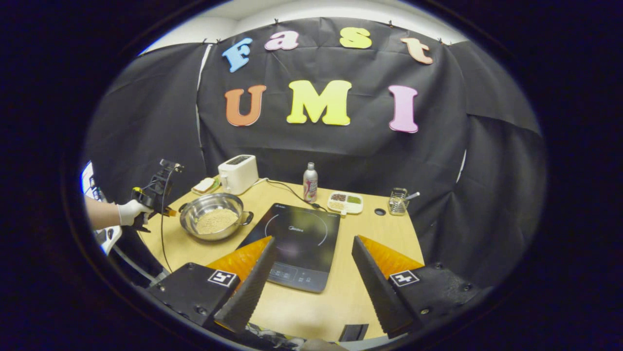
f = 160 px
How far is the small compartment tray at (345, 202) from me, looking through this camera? Approx. 69.8 centimetres.
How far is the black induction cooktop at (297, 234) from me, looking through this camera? Approx. 46.5 centimetres.
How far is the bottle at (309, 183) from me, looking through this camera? Approx. 67.8 centimetres.
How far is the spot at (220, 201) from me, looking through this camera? Approx. 59.4 centimetres.
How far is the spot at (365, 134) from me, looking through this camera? Approx. 77.1 centimetres.
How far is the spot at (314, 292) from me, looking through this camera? Approx. 29.5 centimetres.
